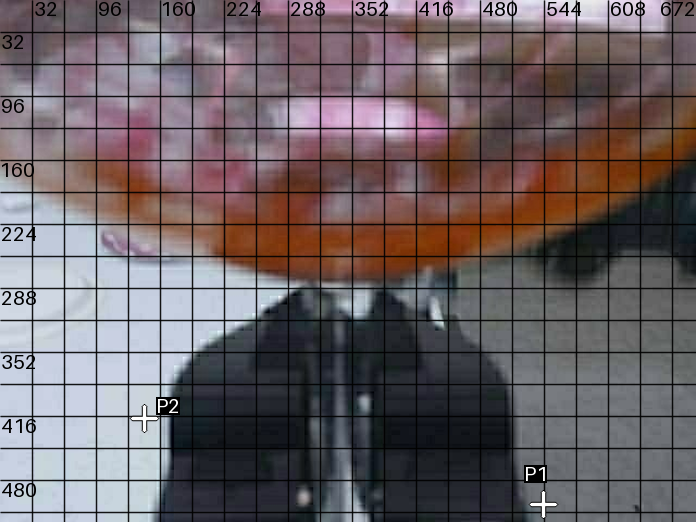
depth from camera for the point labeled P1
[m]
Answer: 1.67
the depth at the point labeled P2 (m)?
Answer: 0.64
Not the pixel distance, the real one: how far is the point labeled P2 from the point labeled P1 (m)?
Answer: 1.27
